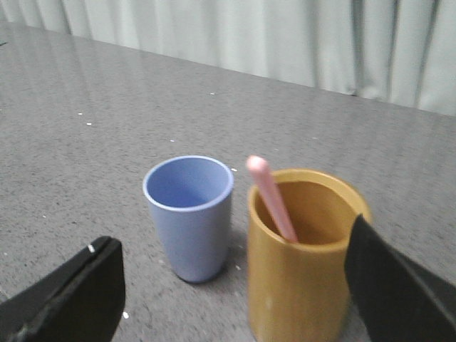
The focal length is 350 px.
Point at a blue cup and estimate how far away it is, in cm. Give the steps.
Location: (187, 189)
Opposite edges: (179, 157), (217, 273)
Size in pixels = √((217 - 179)² + (273 - 157)²) = 122 px
Real size ≈ 11.9 cm
Depth = focal length · real size / size in pixels = 350 · 11.9 / 122 = 34.1 cm
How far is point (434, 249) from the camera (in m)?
0.374
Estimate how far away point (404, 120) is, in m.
0.617
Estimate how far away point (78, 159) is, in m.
0.533
